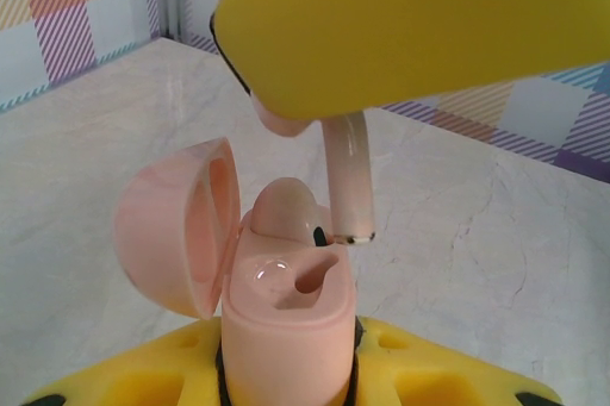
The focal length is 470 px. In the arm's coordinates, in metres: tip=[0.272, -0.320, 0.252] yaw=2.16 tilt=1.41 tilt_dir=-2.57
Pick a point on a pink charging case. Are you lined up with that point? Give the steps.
Pink charging case: pixel (187, 254)
Spot straight below the gripper: (289, 346)
Gap right in the picture ≈ -0.017 m
Gap up in the picture ≈ -0.006 m (as if seen from straight overhead; perspective puts the point's pixel above the landing spot)
Picture right, in the arm's axes = (cos(yaw), sin(yaw)) = (cos(2.16), sin(2.16)) = (-0.556, 0.831)
Picture up, in the arm's axes = (-sin(yaw), cos(yaw)) = (-0.831, -0.556)
Move = gap right × picture right + gap up × picture up = -0.017 × (-0.556, 0.831) + (-0.006) × (-0.831, -0.556) = (0.014, -0.011) m
Goal = tip + move = (0.272, -0.320) + (0.014, -0.011) = (0.286, -0.331) m
Length of the move = √(0.014² + (-0.011)²) = 0.018 m
Lined up (within 0.02 m)? 0.018 < 0.02, so yes
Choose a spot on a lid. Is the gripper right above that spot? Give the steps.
Lid: pixel (176, 218)
Spot straight below the gripper: (289, 346)
Gap right in the picture ≈ -0.019 m
Gap up in the picture ≈ -0.004 m
Picture right, in the arm's axes = (cos(yaw), sin(yaw)) = (cos(2.16), sin(2.16)) = (-0.556, 0.831)
Picture up, in the arm's axes = (-sin(yaw), cos(yaw)) = (-0.831, -0.556)
Move = gap right × picture right + gap up × picture up = -0.019 × (-0.556, 0.831) + (-0.004) × (-0.831, -0.556) = (0.014, -0.014) m
Goal = tip + move = (0.272, -0.320) + (0.014, -0.014) = (0.286, -0.334) m
Length of the move = √(0.014² + (-0.014)²) = 0.01980 m
Lined up (within 0.02 m)? 0.01980 < 0.02, so yes
